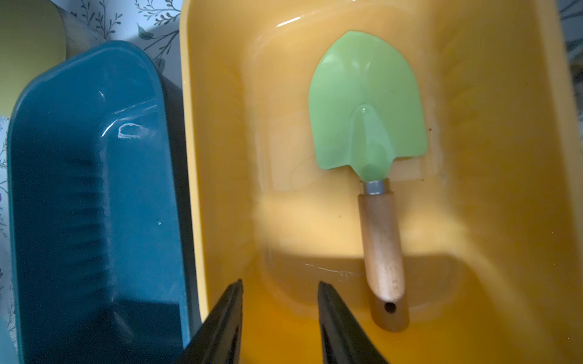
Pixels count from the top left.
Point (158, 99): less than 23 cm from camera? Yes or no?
yes
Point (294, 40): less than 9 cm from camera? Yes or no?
no
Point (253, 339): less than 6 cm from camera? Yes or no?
no
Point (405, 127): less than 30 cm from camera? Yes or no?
yes
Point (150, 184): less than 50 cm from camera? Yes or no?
yes
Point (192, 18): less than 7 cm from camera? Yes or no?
no
